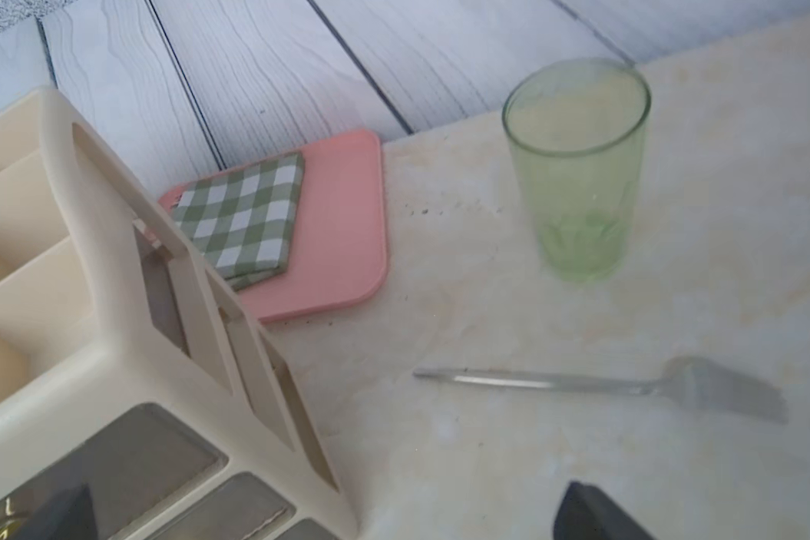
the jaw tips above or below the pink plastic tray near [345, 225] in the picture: below
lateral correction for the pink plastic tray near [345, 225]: right
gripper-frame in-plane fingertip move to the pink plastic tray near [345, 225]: right: 11 mm, down: 156 mm
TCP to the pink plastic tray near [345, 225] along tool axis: 371 mm
